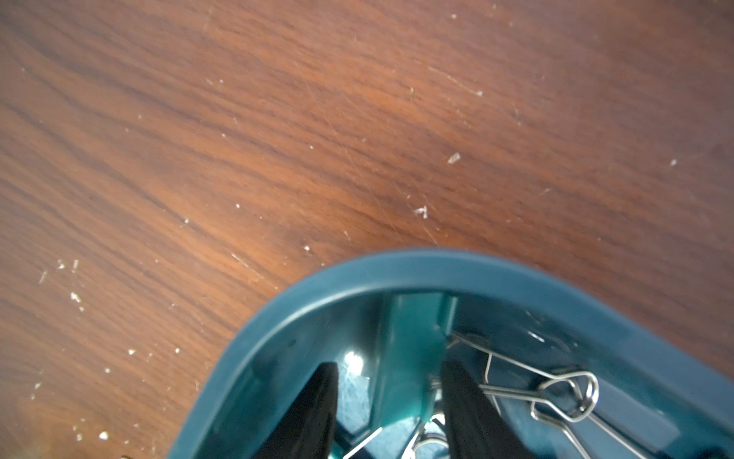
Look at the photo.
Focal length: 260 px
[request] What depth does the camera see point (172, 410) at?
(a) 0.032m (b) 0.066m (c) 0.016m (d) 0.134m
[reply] (d) 0.134m
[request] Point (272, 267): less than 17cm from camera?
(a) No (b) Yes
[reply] (b) Yes
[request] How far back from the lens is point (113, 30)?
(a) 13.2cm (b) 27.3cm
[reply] (a) 13.2cm
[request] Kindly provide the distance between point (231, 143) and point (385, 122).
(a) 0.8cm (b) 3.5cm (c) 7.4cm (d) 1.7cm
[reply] (c) 7.4cm
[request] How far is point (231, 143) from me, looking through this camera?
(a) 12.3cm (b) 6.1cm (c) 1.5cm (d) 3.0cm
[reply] (a) 12.3cm
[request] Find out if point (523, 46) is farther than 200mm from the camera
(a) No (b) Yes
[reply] (a) No
